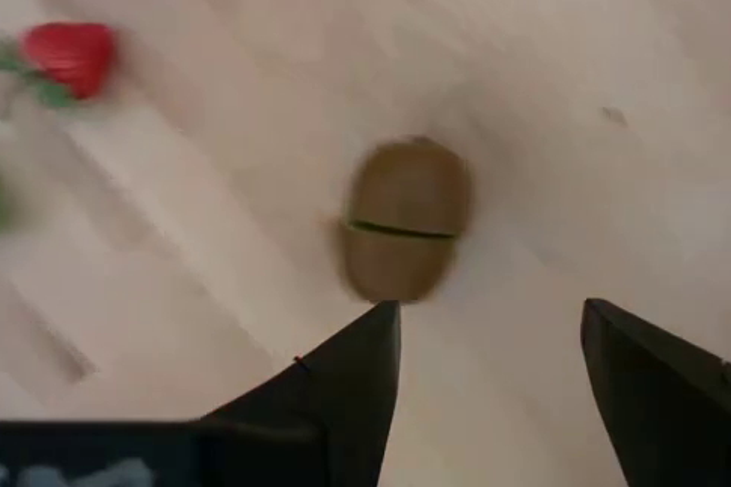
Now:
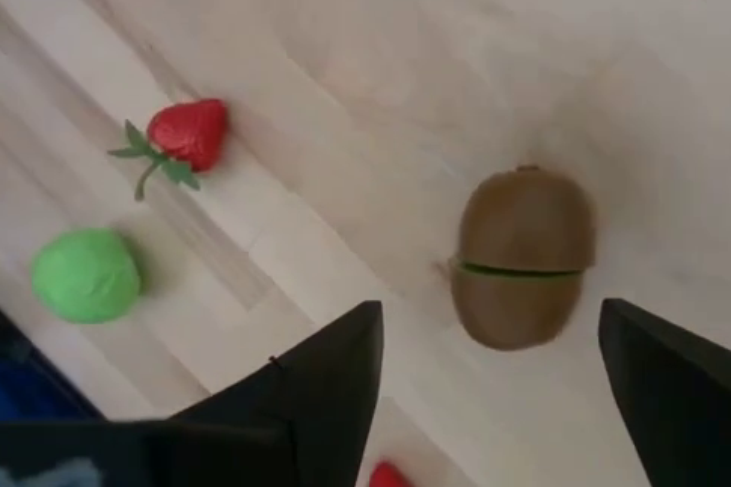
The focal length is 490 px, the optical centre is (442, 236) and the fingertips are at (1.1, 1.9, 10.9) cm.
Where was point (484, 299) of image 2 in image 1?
[368, 255]
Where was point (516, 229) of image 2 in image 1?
[405, 193]
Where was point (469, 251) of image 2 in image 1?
[360, 209]
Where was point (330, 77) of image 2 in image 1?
[237, 24]
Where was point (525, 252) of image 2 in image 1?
[410, 214]
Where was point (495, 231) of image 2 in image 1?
[387, 193]
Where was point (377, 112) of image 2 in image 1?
[280, 65]
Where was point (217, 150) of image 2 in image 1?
[100, 78]
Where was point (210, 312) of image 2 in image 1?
[76, 254]
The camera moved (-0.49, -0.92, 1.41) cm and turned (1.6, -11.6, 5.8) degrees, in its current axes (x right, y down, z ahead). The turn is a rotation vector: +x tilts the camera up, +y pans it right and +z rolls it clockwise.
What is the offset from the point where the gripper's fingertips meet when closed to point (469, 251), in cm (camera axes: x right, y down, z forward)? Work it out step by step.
Same point in image 1: (360, 209)
Lens distortion: small
Without the rotation = (360, 209) rotated by (-1.6, 11.6, -5.8) degrees = (458, 226)
Shift in y = 226 - 251 = -25 px
Pixels from centre = 226 - 236 = -10 px
Depth = (focal length * move down - pixels from centre * move ahead) / shift = (490 * (-0.92) - (-10) * 1.41) / (-25) = (-450.8 - (-14.1)) / (-25) = -436.7 / (-25) = 17.5 cm
Right of the camera = (x - centre x) * depth / focal length = (469 - 442) * 17.5 / 490 = 1.0 cm
Down from the camera = (y - centre y) * depth / focal length = (251 - 236) * 17.5 / 490 = 0.5 cm
Offset = (right, down, depth) - fingertips = (1.0, 0.5, 17.5) - (1.1, 1.9, 10.9) = (-0.1, -1.4, 6.6) cm
Would the fingertips close on that exact spot? no
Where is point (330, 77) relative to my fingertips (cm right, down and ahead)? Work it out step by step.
Same point in image 1: (237, 24)
Lens distortion: small
Without the rotation = (237, 24) rotated by (-1.6, 11.6, -5.8) degrees = (329, 68)
Shift in y = 68 - 77 = -9 px, too small to triangulate
Depth by eye: about 20.9 cm
Right of the camera = (x - centre x) * depth / focal length = (330 - 442) * 20.9 / 490 = -4.8 cm
Down from the camera = (y - centre y) * depth / focal length = (77 - 236) * 20.9 / 490 = -6.8 cm
Offset = (right, down, depth) - fingertips = (-4.8, -6.8, 20.9) - (1.1, 1.9, 10.9) = (-5.9, -8.7, 10.0) cm
Would the fingertips close on that exact spot? no
